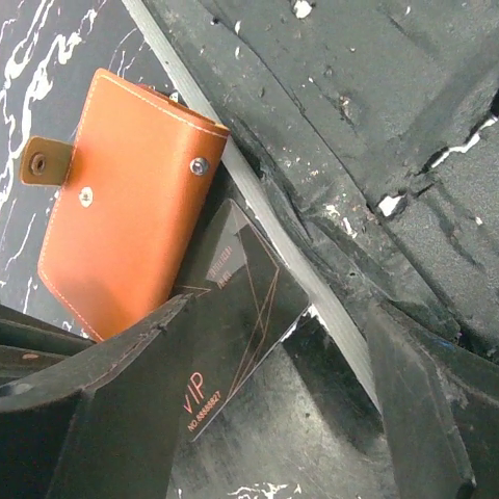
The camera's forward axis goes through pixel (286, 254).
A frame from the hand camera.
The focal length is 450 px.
Express the dark card's location in a fingertip-centered frame whose axes match the camera (x right, y up, z backward). Units: mm. [-16, 8, -17]
